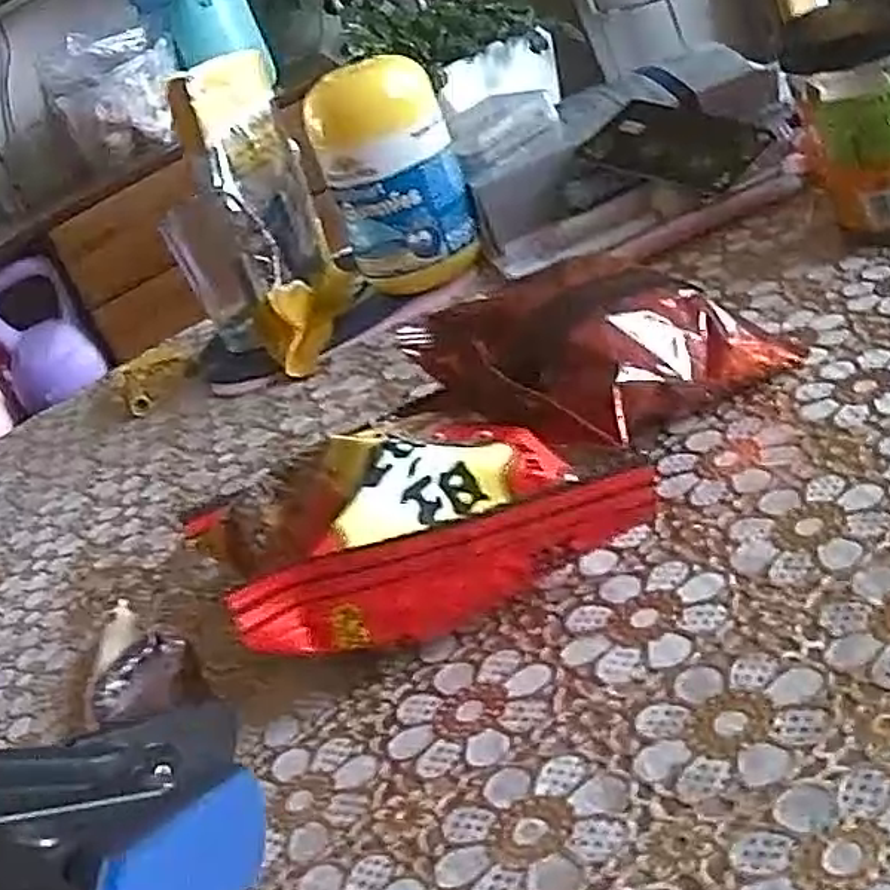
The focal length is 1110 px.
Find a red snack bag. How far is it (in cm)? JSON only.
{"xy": [395, 535], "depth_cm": 25.8}
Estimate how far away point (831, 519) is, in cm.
27.3
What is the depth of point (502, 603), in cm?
29.2
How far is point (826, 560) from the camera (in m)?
0.261
